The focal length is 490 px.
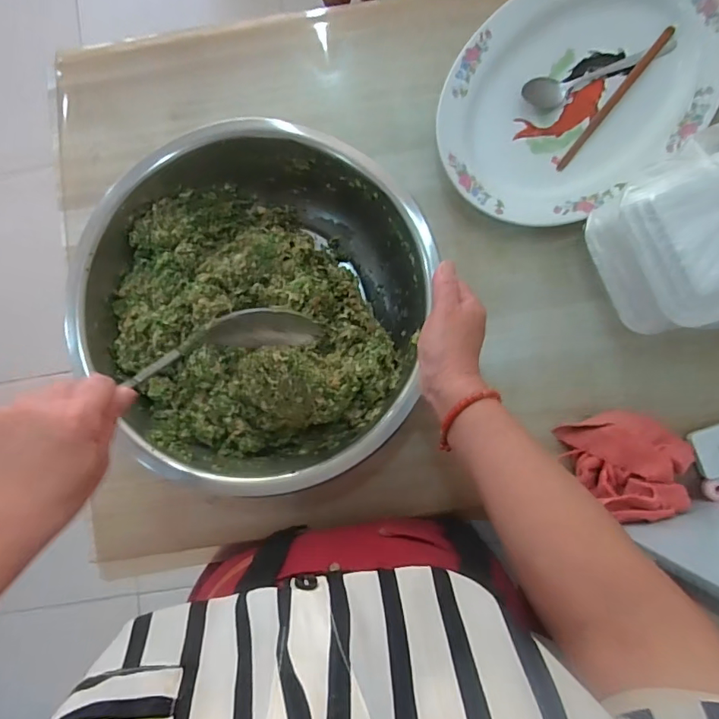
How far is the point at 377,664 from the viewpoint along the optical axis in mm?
226

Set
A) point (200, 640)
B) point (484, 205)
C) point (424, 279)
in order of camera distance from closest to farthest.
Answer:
point (200, 640), point (424, 279), point (484, 205)

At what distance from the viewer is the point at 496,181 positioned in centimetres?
54.5

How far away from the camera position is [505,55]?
0.55 metres

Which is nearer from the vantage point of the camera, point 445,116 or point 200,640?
point 200,640

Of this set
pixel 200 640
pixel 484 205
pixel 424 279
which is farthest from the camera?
pixel 484 205

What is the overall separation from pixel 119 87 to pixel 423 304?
0.46 meters

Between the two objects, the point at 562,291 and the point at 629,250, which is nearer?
the point at 629,250

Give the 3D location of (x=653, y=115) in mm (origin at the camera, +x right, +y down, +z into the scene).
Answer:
(322, -269, 547)

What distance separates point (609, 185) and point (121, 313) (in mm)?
530

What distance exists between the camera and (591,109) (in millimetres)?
563

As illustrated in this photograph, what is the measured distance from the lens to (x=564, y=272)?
55.1 cm

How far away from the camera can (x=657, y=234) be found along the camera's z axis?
43.2 centimetres

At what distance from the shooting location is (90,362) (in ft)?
1.54

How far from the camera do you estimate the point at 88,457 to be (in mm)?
304

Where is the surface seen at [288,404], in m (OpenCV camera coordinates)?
(-0.069, 0.043, 0.473)

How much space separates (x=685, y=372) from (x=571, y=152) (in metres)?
0.29

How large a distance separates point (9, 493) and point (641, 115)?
0.68m

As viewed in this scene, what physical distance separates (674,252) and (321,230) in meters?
0.34

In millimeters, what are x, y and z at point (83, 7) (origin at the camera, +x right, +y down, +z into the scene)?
(-882, -1126, 1519)

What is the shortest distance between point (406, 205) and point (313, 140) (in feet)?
0.36

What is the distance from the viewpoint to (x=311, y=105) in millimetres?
597
